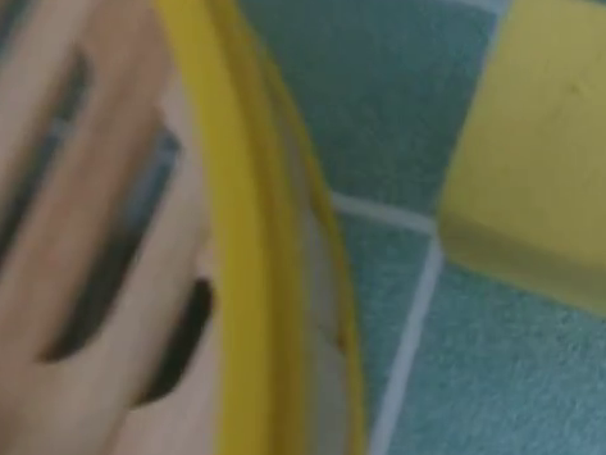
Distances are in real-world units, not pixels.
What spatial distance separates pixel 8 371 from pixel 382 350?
5.7cm

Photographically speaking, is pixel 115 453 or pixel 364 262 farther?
pixel 364 262

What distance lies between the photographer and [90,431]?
0.525 feet

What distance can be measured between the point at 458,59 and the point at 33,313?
0.082m

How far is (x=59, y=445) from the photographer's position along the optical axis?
16.0cm

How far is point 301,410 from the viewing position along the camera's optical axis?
0.408ft

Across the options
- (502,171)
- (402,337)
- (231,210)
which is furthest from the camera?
(402,337)

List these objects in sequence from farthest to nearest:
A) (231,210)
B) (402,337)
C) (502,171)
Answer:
(402,337)
(502,171)
(231,210)

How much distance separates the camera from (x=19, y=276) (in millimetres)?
168

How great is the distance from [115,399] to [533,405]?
65mm

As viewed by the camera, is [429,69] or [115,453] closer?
[115,453]

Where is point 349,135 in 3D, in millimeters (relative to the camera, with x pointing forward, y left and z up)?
(198, -8, 16)

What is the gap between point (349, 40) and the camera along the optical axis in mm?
202

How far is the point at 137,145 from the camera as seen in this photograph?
0.170 meters

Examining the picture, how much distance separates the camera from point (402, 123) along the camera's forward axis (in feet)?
0.646

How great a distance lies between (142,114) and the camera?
0.171 m

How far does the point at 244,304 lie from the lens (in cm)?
12.5

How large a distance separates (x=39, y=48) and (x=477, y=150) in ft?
0.216

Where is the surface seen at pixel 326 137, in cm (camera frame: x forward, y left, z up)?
(19.9, -0.4, 1.5)

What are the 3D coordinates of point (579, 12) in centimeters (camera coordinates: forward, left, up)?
(16.1, -3.9, 3.0)

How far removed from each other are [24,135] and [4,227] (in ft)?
0.045

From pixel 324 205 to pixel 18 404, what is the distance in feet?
0.176

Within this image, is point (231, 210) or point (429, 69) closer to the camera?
point (231, 210)
